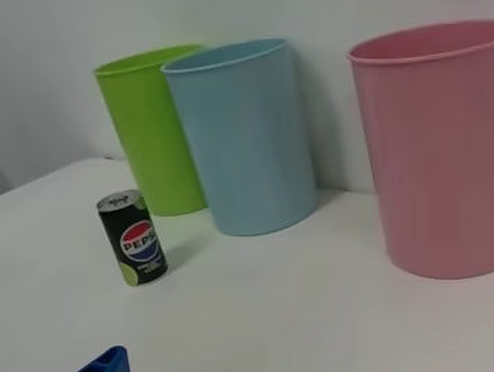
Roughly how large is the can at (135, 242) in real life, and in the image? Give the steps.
Real size ≈ 10.5 cm
Opposite edges: (116, 194), (150, 279)
Size in the image = √((150 - 116)² + (279 - 194)²) = 92 px
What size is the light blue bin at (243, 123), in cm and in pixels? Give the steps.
Real size ≈ 25.3 cm
Opposite edges: (223, 47), (269, 231)
Size in the image = √((269 - 223)² + (231 - 47)²) = 190 px
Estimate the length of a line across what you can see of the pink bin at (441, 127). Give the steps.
Real size ≈ 25.2 cm
Opposite edges: (433, 25), (440, 277)
Size in the image = √((440 - 433)² + (277 - 25)²) = 252 px
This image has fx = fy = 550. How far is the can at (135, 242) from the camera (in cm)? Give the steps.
Distance = focal length · real size / size in the image = 550 · 10.5 / 92 = 62.8 cm
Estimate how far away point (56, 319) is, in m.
0.60
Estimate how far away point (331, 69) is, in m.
0.67
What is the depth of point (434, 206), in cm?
48.4
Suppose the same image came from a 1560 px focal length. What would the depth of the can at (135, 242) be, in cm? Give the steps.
Distance = focal length · real size / size in the image = 1560 · 10.5 / 92 = 178.0 cm
